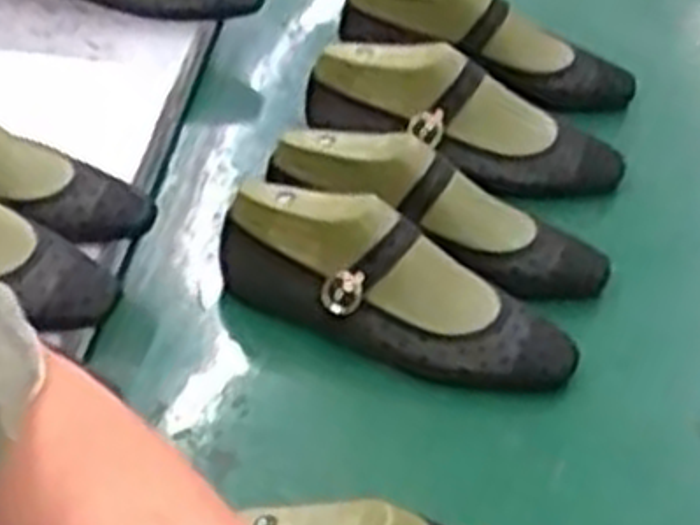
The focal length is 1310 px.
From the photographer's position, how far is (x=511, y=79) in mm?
1229

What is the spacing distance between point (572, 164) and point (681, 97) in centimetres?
20.8

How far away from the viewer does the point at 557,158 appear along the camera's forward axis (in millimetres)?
1156

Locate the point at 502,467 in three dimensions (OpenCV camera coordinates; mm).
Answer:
(107, 144, 916)

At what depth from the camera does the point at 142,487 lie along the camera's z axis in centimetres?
40.1

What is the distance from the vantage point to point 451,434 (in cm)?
93.3

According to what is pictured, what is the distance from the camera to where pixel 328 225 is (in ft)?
3.19

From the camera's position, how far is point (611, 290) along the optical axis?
3.424ft

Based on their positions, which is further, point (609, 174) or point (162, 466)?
point (609, 174)

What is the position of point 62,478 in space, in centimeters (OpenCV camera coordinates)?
(-8.4, 6.3, 38.4)

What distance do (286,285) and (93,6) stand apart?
0.42m

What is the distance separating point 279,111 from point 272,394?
43.4cm

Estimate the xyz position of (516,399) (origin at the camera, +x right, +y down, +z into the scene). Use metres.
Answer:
(0.121, 0.099, 0.942)

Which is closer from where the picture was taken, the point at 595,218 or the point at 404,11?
the point at 595,218

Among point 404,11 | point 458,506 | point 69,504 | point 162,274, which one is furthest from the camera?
point 404,11

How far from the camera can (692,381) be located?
0.99 metres

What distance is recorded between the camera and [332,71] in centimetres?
117.0

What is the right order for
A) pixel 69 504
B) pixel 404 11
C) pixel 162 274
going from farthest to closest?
1. pixel 404 11
2. pixel 162 274
3. pixel 69 504

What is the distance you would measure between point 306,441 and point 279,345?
8.2cm

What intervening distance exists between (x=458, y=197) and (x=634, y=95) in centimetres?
33.1

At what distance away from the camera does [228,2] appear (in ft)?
4.20

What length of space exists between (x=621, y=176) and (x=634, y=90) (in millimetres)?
150
